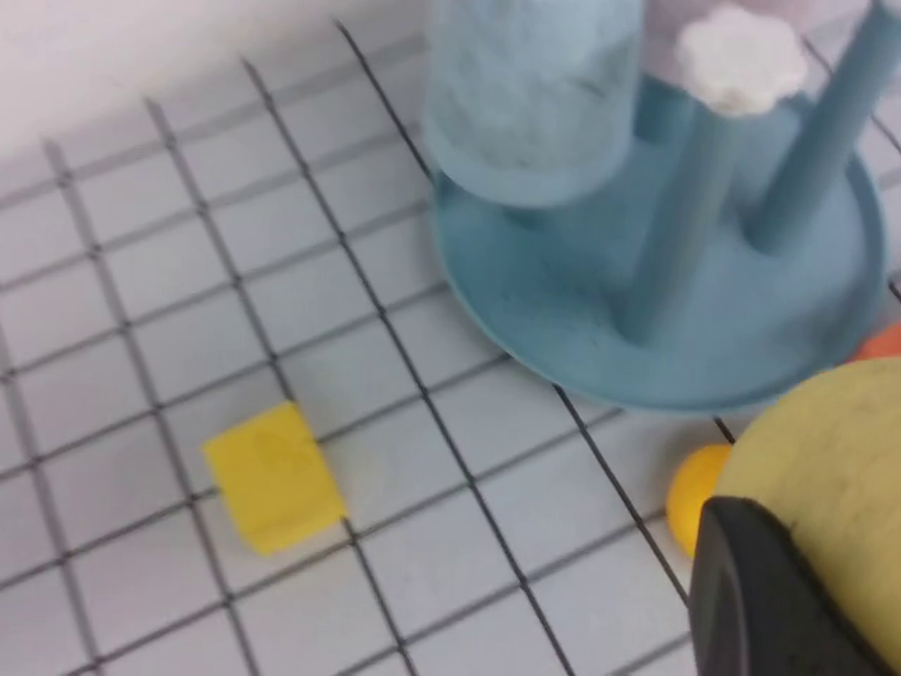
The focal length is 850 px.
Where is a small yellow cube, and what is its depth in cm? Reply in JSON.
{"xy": [275, 478], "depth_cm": 28.8}
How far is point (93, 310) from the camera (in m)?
0.36
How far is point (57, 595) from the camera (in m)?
0.31
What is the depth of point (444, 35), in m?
0.27
